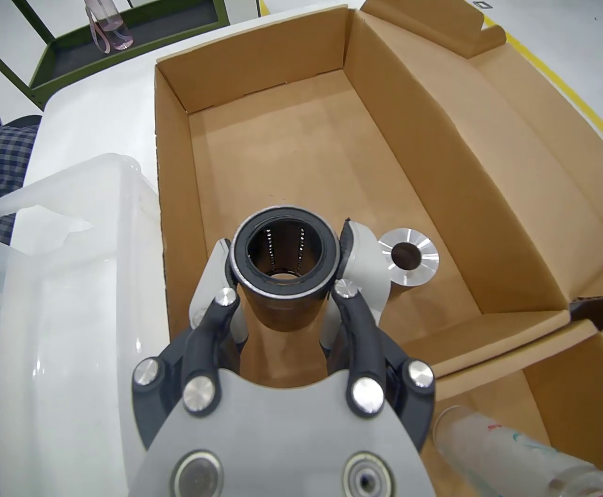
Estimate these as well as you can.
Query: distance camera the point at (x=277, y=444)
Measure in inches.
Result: It's about 1.9 in away.
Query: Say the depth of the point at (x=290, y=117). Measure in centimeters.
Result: Roughly 25.4 cm.
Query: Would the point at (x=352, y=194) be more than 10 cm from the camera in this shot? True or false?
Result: true
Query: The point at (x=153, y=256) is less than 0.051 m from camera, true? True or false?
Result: false
